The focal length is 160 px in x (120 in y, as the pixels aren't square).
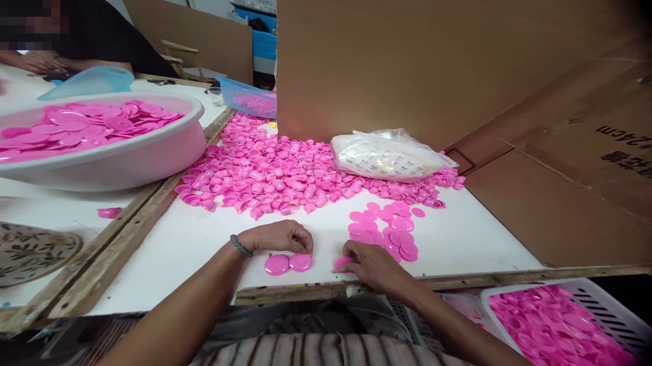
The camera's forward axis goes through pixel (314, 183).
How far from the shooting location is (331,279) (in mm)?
292

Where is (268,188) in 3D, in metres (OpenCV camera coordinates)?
(-0.108, 0.014, 0.373)

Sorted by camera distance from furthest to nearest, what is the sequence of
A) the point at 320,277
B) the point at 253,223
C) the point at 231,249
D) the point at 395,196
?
the point at 395,196 → the point at 253,223 → the point at 320,277 → the point at 231,249

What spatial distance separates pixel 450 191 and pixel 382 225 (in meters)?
0.376

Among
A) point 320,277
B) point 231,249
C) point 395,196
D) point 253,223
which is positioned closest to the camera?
point 231,249

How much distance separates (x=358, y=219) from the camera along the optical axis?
1.282 feet

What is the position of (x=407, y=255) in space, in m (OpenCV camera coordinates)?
(0.202, 0.209, 0.348)

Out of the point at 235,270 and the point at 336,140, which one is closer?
the point at 235,270

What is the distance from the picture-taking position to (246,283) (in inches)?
10.41

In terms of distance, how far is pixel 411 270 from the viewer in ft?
1.085

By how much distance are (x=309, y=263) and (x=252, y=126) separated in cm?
61.2

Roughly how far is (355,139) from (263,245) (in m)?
0.404

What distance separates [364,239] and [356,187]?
0.585 feet

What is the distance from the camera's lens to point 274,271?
0.883 ft

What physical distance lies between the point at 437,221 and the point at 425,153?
0.827 ft

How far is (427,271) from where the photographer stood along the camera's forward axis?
1.101 feet

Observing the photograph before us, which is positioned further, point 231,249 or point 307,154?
point 307,154

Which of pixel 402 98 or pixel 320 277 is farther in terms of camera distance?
pixel 402 98

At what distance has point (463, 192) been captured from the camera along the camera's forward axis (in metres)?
0.574

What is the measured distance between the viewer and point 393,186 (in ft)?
1.552

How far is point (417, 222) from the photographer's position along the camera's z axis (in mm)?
422

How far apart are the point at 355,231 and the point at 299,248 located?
156 millimetres

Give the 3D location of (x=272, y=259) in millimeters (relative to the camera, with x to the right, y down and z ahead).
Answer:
(-74, 173, 275)
